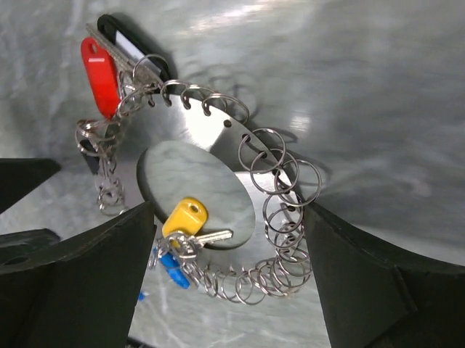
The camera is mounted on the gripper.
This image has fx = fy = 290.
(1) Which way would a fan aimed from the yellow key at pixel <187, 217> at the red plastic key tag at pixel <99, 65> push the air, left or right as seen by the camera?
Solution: left
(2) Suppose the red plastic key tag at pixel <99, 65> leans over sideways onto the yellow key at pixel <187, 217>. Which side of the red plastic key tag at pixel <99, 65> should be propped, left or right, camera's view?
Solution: right
